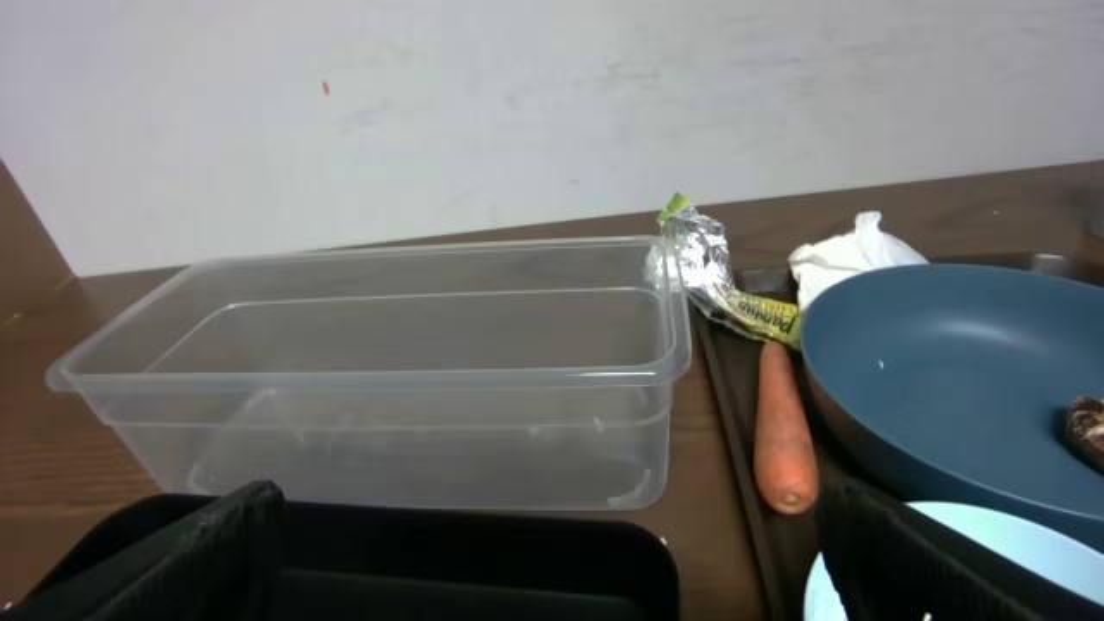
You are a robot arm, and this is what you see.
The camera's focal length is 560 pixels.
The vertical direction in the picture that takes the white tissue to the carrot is down.
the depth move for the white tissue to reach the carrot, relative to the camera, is closer
